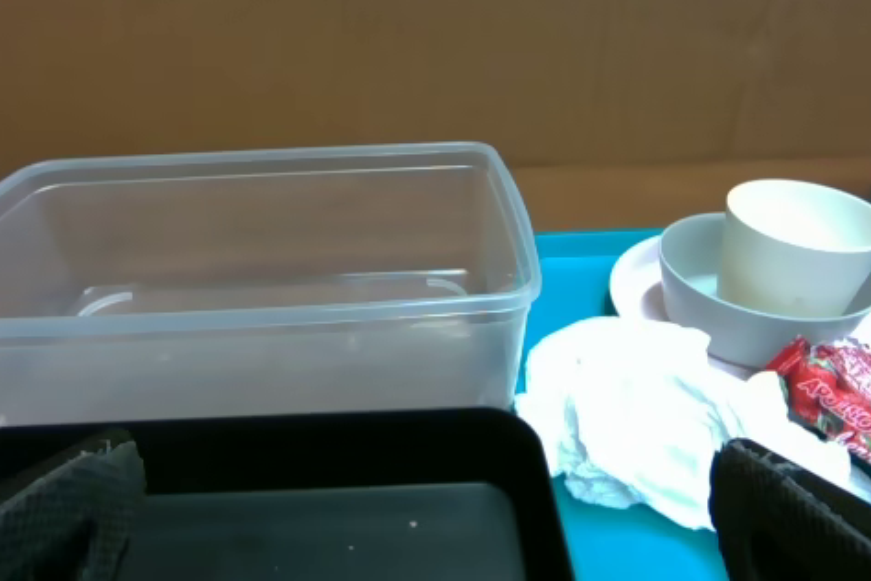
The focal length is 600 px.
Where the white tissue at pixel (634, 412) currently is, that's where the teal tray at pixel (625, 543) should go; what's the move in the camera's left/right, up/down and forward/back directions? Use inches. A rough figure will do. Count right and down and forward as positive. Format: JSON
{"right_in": 0, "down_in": -2, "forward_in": 1}
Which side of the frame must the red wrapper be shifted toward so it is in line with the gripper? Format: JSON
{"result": "left"}
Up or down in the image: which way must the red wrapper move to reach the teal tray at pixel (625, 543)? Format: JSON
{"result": "down"}
